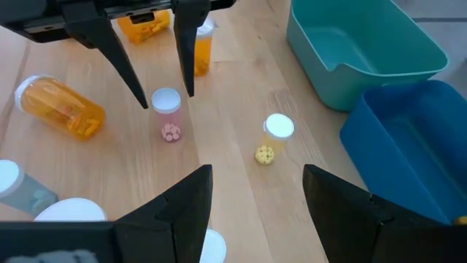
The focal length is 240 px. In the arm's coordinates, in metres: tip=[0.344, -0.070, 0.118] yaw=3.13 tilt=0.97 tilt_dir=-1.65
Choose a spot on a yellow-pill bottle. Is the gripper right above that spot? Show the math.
Yellow-pill bottle: pixel (271, 135)
Spot straight below the gripper: (230, 233)
Error right in the image ≈ 0.030 m
Error up in the image ≈ 0.069 m
Image right, in the arm's axes = (cos(yaw), sin(yaw)) = (cos(3.13), sin(3.13)) = (-1.000, 0.012)
Image up, in the arm's axes = (-sin(yaw), cos(yaw)) = (-0.012, -1.000)
Move = error right * image right + error up * image up = 0.030 * (-1.000, 0.012) + 0.069 * (-0.012, -1.000) = (-0.031, -0.069) m
New position = tip + move = (0.344, -0.070) + (-0.031, -0.069) = (0.313, -0.139) m
Length of the move = sqrt((-0.031)^2 + (-0.069)^2) = 0.076 m
Lined up (within 0.02 m)? 0.076 >= 0.02, so no
